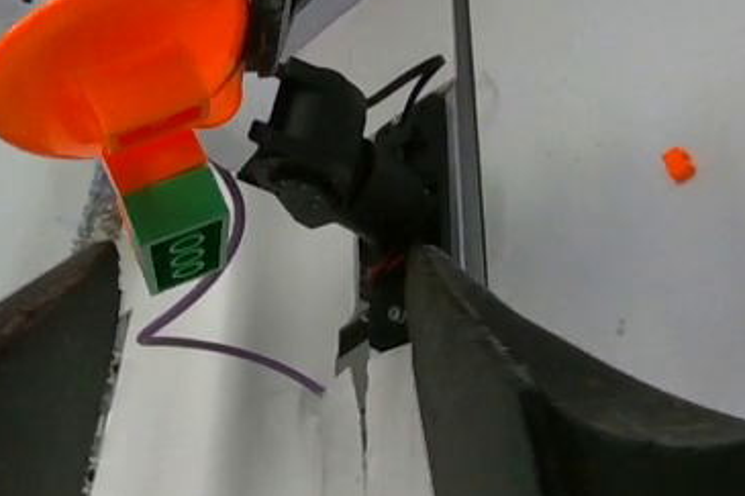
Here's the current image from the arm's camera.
Relative to the end effector, the green brick at <180, 213> falls on the left.
